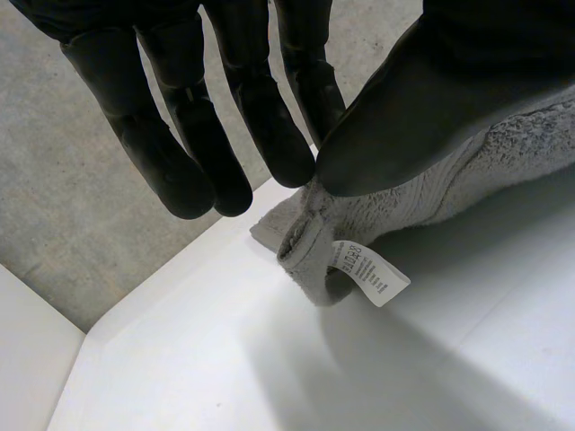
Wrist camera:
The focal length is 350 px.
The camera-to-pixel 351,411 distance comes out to 7 inches.
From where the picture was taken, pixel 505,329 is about 6 inches away.
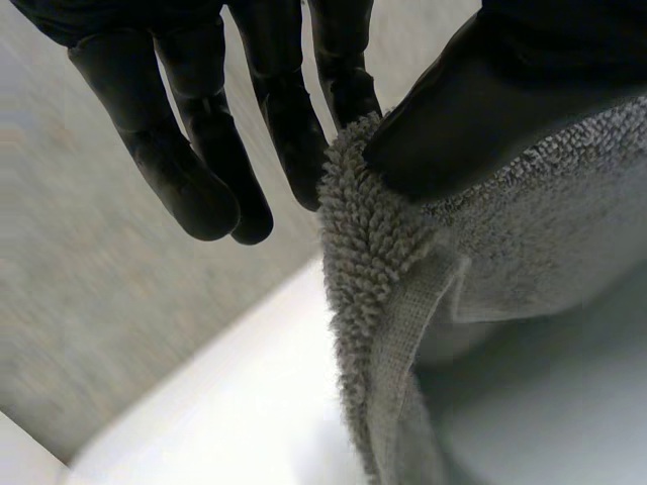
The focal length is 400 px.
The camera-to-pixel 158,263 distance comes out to 26 inches.
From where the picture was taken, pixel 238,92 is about 27 inches away.
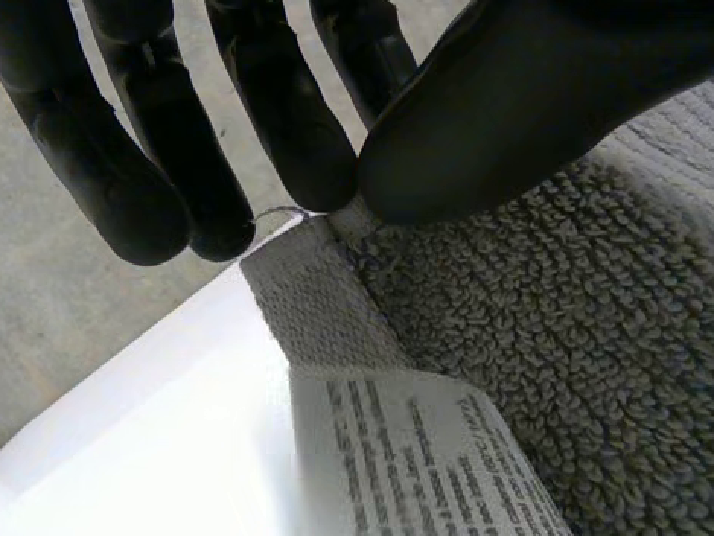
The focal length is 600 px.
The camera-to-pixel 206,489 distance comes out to 10 inches.
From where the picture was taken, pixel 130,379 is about 17 inches away.
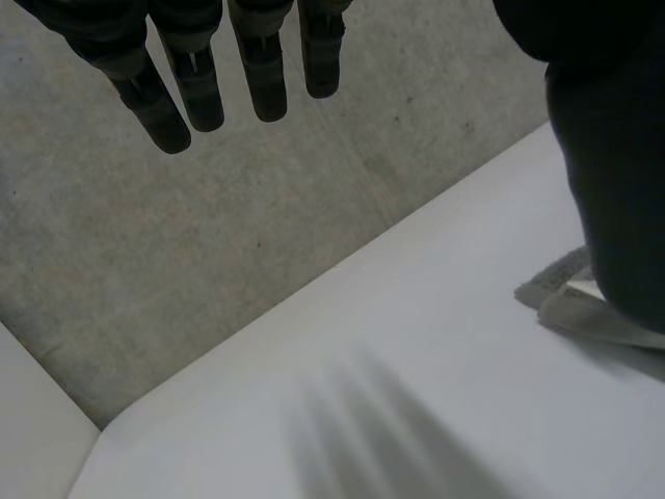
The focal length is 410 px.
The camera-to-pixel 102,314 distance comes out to 24 inches.
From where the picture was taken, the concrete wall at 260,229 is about 26 inches away.
